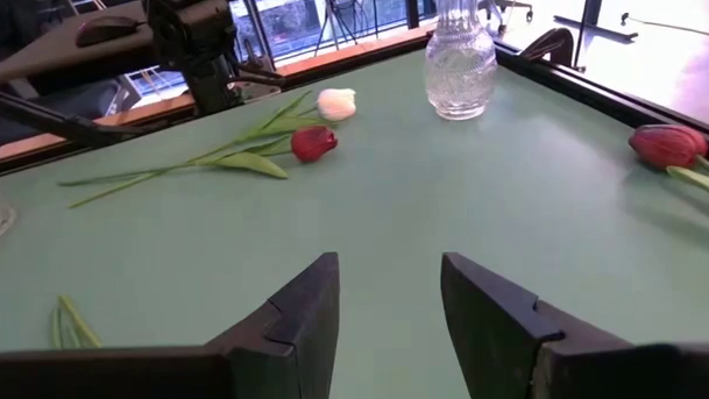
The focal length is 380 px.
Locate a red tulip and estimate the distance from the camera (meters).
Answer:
[312,142], 0.377 meters

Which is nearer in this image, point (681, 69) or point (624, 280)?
point (624, 280)

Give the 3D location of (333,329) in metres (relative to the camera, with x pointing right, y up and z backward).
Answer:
(-0.005, -0.031, -0.089)

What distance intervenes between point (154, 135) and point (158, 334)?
31.3 centimetres

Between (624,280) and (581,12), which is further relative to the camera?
(581,12)

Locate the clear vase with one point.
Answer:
(460, 65)

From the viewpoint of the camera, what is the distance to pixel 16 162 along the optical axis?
503 millimetres

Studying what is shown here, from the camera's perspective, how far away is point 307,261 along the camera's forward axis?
281mm

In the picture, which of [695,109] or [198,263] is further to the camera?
[695,109]

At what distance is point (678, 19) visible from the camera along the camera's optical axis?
8.207ft

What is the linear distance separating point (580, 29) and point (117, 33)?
2894 millimetres

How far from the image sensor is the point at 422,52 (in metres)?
0.56

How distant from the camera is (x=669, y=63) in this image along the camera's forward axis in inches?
81.77

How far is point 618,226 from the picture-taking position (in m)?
0.25

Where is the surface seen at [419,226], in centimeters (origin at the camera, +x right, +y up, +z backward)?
(5.0, -2.0, -28.7)

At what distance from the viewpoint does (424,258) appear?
0.857ft

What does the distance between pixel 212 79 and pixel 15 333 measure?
316mm

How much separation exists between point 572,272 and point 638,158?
5.52 inches

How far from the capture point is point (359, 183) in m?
0.34

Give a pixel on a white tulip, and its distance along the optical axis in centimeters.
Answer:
[335, 104], 43.3 centimeters
